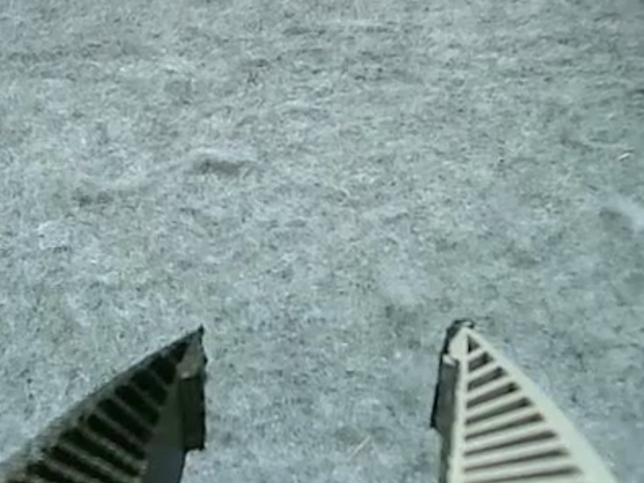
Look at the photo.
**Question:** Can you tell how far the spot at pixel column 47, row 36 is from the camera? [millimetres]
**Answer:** 209 mm.

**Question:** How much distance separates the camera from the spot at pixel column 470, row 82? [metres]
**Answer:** 0.186 m.

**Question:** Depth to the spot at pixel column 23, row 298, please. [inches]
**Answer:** 7.1 in.

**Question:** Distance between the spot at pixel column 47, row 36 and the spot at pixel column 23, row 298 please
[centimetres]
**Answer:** 8.0 cm.

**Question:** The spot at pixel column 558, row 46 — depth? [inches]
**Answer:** 7.4 in.

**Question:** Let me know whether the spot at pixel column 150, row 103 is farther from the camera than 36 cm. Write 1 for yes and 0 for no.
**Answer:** 0

